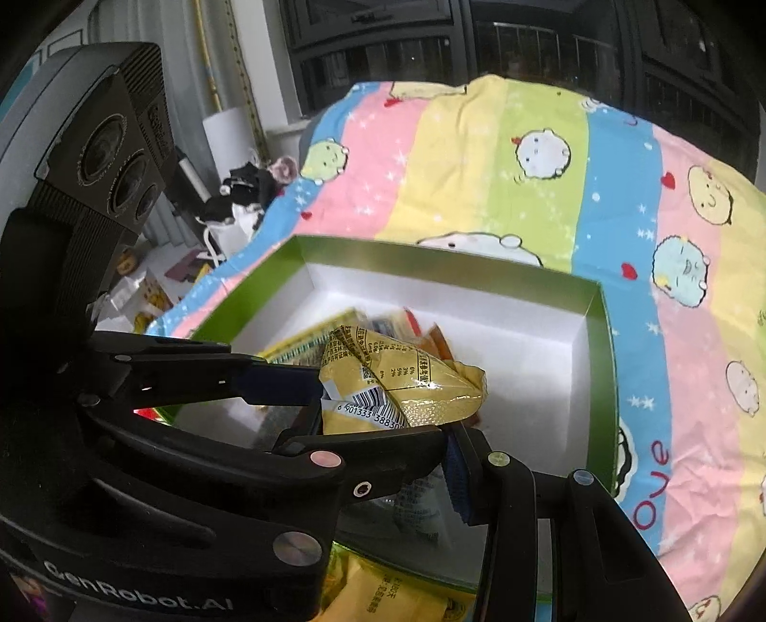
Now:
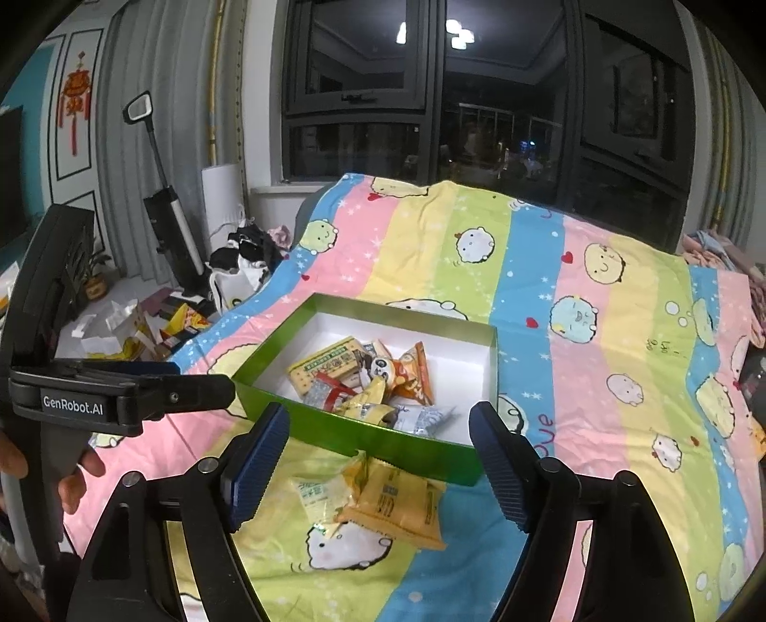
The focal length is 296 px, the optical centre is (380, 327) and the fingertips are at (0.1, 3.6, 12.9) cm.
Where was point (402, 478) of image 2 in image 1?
[398, 602]
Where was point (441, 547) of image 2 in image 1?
out of view
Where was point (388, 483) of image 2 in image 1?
[370, 613]
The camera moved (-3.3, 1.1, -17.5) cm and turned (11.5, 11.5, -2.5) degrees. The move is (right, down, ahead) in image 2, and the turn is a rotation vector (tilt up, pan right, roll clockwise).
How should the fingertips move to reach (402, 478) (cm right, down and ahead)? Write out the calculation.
In image 1: (398, 602)
Lens distortion: too large to triangulate
Depth by eye ≈ 24.1 cm
Right of the camera ≈ 2.0 cm
Down from the camera ≈ 13.5 cm
From the fingertips = (right, down, depth) - fingertips = (2.0, 13.5, 24.1) - (0.1, 3.6, 12.9) = (1.9, 9.9, 11.2) cm
Would closing now pinch that exact spot? no
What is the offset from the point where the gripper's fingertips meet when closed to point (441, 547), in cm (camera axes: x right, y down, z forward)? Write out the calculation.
In image 1: out of view, so can't triangulate
Depth by eye ≈ 17.6 cm
Right of the camera ≈ 4.7 cm
Down from the camera ≈ 16.8 cm
From the fingertips = (right, down, depth) - fingertips = (4.7, 16.8, 17.6) - (0.1, 3.6, 12.9) = (4.6, 13.2, 4.7) cm
Would closing now pinch that exact spot? no
